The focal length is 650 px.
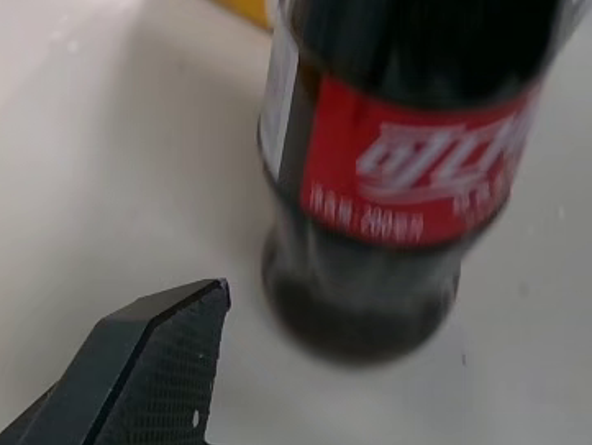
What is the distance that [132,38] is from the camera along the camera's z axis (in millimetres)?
235

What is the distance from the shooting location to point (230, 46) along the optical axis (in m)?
0.236

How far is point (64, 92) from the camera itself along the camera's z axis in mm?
220

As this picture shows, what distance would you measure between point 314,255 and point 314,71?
0.045 metres

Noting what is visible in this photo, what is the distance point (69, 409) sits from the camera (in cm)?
6.7

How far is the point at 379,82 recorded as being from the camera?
0.327 ft

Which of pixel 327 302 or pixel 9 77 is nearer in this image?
pixel 327 302

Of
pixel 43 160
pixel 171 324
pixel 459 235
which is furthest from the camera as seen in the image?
pixel 43 160

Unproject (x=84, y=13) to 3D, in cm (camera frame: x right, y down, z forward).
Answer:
(-7.3, -7.3, 23.9)

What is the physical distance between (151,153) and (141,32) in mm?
54

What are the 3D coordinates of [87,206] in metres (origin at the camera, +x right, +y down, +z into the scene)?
(-0.060, -0.005, 0.197)

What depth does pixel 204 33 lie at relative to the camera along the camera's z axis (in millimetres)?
239

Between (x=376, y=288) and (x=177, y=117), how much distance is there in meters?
0.103

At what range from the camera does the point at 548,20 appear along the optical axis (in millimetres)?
101

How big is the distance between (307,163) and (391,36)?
0.030 metres

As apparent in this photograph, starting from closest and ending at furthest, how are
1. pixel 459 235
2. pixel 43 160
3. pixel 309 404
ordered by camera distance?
pixel 459 235 → pixel 309 404 → pixel 43 160

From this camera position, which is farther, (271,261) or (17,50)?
(17,50)

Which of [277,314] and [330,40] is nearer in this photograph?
[330,40]

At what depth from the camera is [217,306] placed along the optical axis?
101mm

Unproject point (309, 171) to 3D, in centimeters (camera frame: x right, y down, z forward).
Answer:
(0.3, -0.9, 11.8)

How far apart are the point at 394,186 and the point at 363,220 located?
1.0 cm

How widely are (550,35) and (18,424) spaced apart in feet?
0.306

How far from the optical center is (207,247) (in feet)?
0.625
